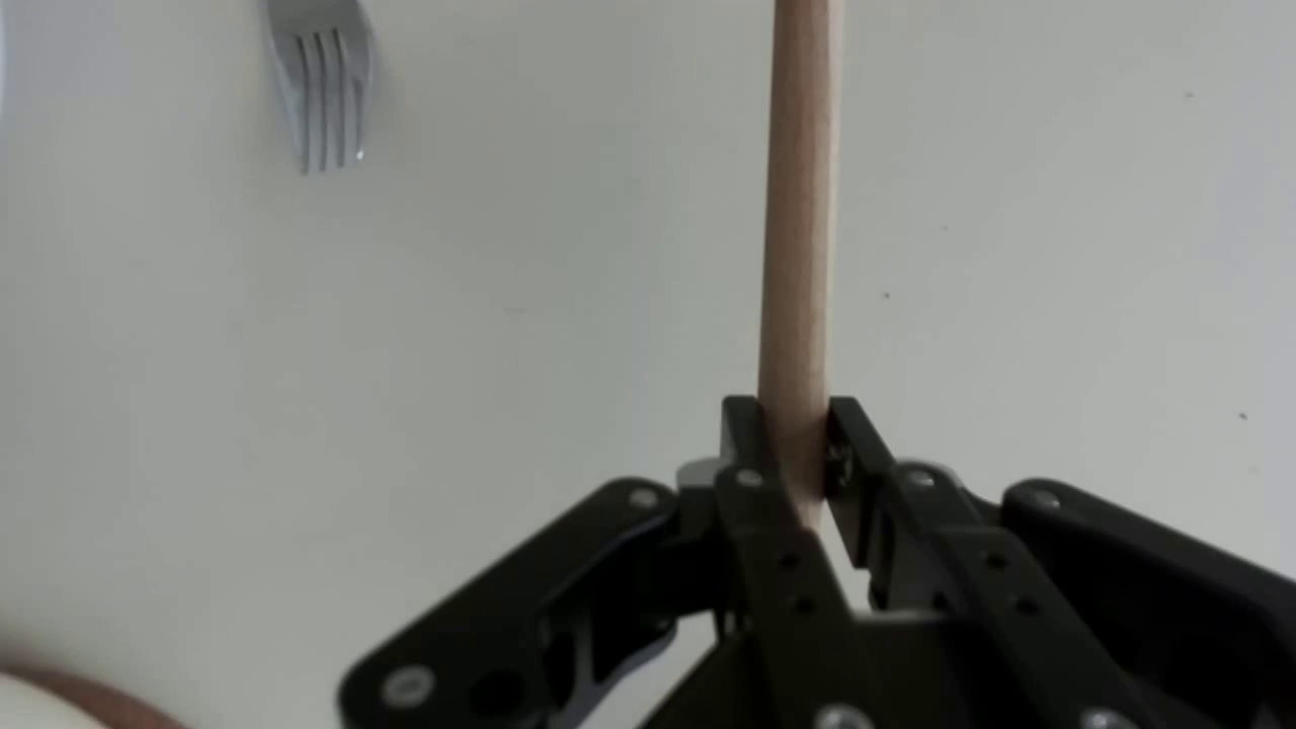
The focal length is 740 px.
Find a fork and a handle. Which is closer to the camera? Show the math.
Fork: pixel (324, 96), depth ≈ 20.1 cm
Handle: pixel (799, 234), depth ≈ 14.5 cm
Depths: 14.5 < 20.1
Answer: handle
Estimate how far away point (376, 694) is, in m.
0.081
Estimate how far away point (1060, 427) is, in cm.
21.9
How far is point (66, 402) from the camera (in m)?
0.237
